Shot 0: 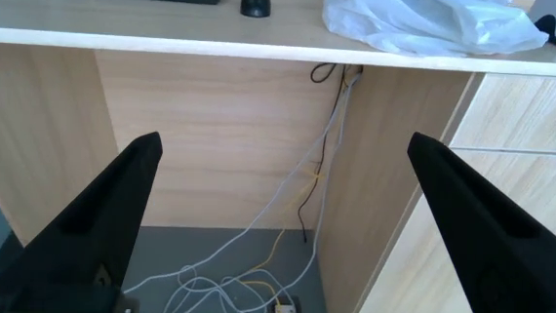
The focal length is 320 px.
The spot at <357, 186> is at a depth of 87.2 cm.
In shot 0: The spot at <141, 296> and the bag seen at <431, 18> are 112.2 cm apart.
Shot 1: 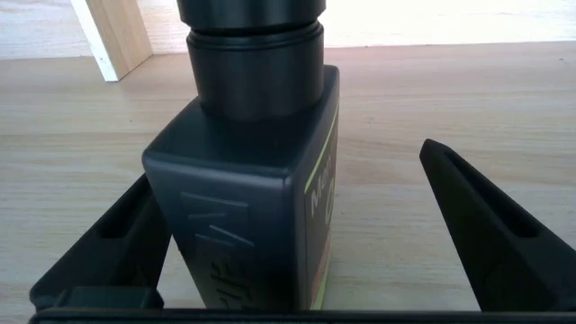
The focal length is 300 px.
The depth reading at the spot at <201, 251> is 7.5 cm.
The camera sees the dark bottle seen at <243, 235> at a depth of 6.7 cm.
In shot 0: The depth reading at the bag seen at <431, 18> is 39.0 cm.
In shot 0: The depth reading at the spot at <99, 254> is 7.6 cm.
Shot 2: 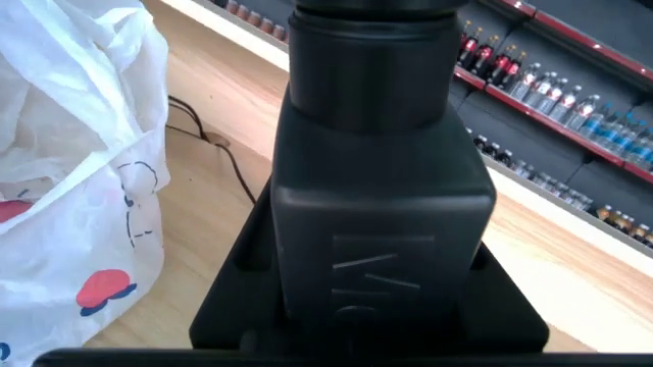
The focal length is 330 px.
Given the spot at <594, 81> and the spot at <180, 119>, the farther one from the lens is the spot at <594, 81>.
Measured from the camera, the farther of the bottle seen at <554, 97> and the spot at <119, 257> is the bottle seen at <554, 97>.
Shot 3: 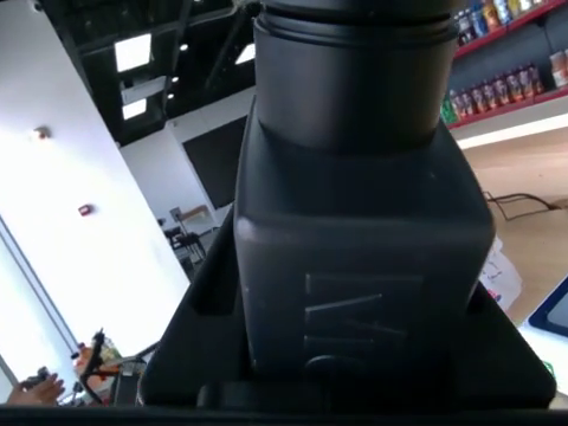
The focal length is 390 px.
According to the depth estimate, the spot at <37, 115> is 275.7 cm from the camera.
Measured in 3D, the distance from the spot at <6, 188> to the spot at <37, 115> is 54.9 cm.
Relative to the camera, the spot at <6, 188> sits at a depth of 269.8 cm.
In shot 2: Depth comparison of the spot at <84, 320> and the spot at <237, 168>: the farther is the spot at <237, 168>.
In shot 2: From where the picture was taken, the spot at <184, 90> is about 54.3 cm away.
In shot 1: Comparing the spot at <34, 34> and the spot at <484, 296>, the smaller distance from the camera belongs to the spot at <484, 296>.
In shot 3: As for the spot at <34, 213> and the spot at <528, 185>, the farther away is the spot at <34, 213>.
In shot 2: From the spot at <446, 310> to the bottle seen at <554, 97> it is 186.9 cm.
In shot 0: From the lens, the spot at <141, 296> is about 103.9 cm away.
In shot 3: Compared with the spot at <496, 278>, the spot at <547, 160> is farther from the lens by 18.9 cm.
